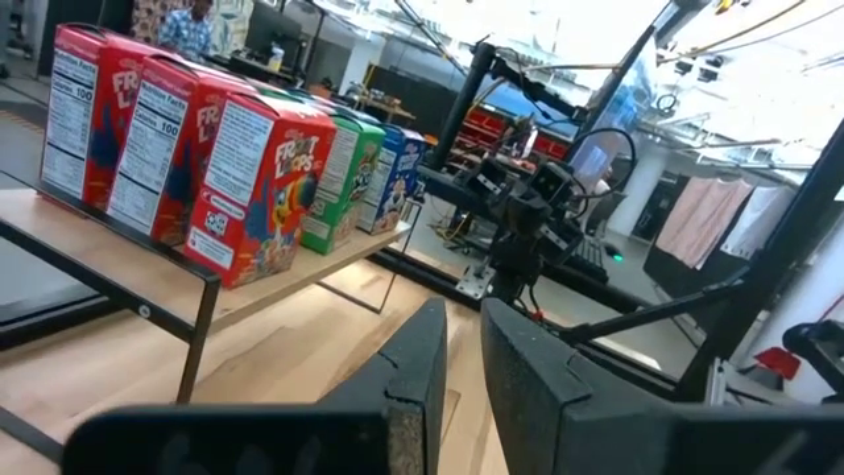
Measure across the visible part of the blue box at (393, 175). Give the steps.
Real span ≈ 12.3 cm
Endpoints: (378, 232), (405, 130)
Span in pixels = sqrt((405 - 378)^2 + (232 - 130)^2) = 106 px
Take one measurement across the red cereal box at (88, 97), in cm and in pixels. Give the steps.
Real span ≈ 11.4 cm
Endpoints: (55, 185), (114, 33)
Span in pixels = sqrt((114 - 55)^2 + (185 - 33)^2) = 163 px
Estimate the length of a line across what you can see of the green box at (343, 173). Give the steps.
Real span ≈ 12.4 cm
Endpoints: (320, 253), (360, 121)
Span in pixels = sqrt((360 - 320)^2 + (253 - 121)^2) = 138 px
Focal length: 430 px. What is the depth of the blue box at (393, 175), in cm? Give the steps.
Distance from the camera = focal length * real span / span in pixels = 430 * 12.3 / 106 = 49.9 cm
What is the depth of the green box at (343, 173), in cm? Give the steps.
Distance from the camera = focal length * real span / span in pixels = 430 * 12.4 / 138 = 38.6 cm
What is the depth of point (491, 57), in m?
1.23
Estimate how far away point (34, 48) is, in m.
4.22
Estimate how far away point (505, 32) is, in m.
4.66
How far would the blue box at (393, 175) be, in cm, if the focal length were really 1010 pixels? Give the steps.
Distance from the camera = focal length * real span / span in pixels = 1010 * 12.3 / 106 = 117.2 cm
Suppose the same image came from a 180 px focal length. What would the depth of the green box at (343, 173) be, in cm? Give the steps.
Distance from the camera = focal length * real span / span in pixels = 180 * 12.4 / 138 = 16.2 cm
